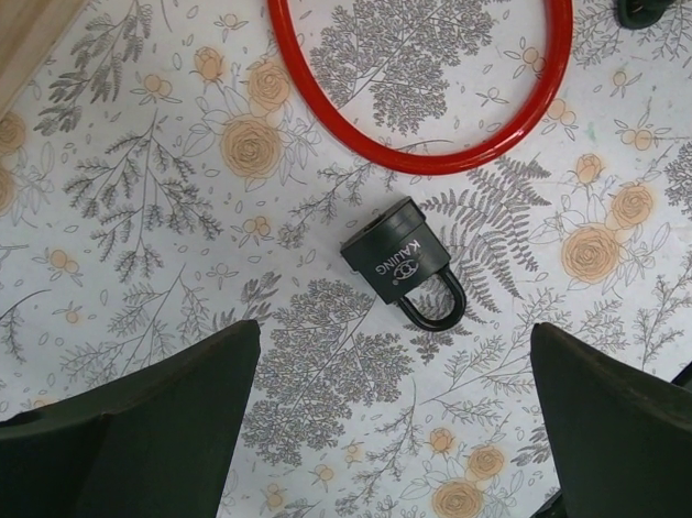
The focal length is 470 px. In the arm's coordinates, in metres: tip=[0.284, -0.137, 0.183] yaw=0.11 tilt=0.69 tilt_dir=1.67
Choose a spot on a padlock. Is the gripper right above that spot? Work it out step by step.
Padlock: at (397, 253)
Spot straight below the gripper: (395, 256)
Gap right in the image ~ 0.001 m
Gap up in the image ~ 0.002 m
Image right, in the arm's axes = (cos(yaw), sin(yaw)) = (cos(0.11), sin(0.11)) = (0.994, 0.110)
Image up, in the arm's axes = (-sin(yaw), cos(yaw)) = (-0.110, 0.994)
Move = gap right * image right + gap up * image up = 0.001 * (0.994, 0.110) + 0.002 * (-0.110, 0.994) = (0.001, 0.002) m
Goal = tip + move = (0.284, -0.137) + (0.001, 0.002) = (0.285, -0.135) m
Distance to move = sqrt(0.001**2 + 0.002**2) = 0.002 m
Lined up (within 0.02 m)? 0.002 < 0.02, so yes
